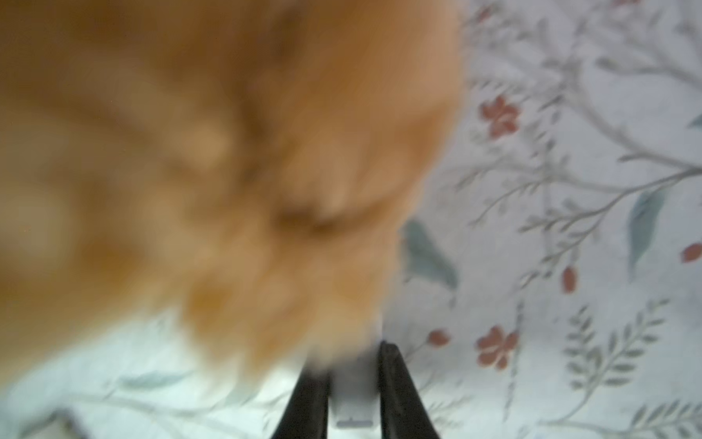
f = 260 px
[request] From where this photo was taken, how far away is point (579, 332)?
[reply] Point (579, 332) sits about 10.3 centimeters away.
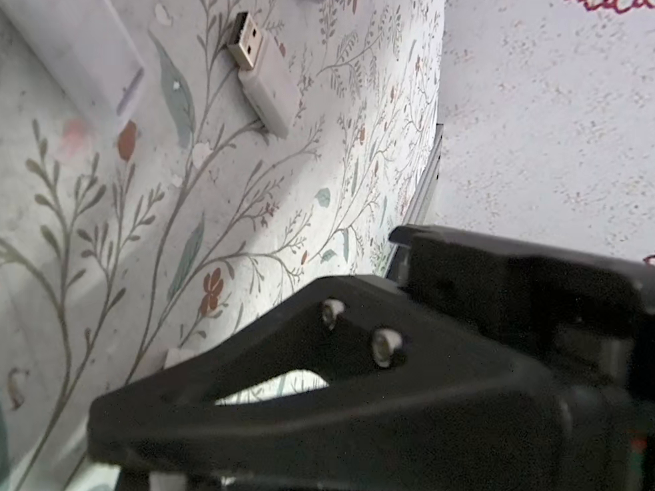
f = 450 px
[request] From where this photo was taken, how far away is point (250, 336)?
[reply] Point (250, 336) sits about 12.0 centimeters away.
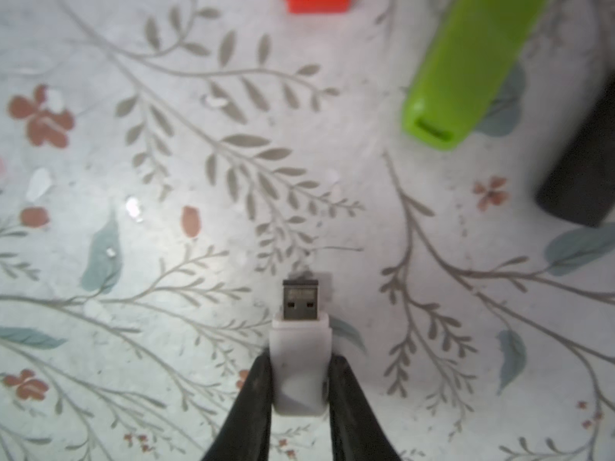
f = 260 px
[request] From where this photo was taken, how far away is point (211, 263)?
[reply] Point (211, 263) sits about 8.5 centimeters away.
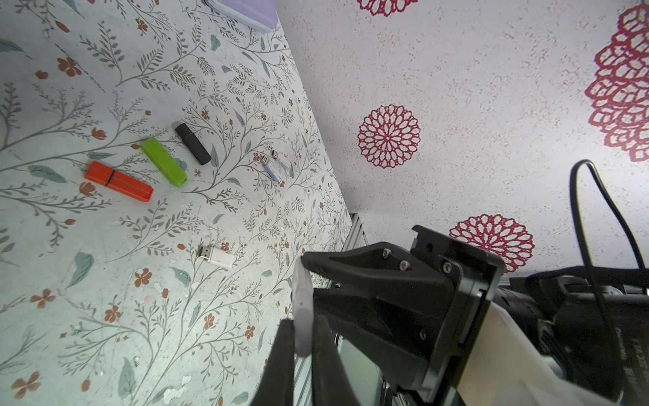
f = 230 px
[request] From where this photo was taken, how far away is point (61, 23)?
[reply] Point (61, 23) sits about 20.8 centimeters away.
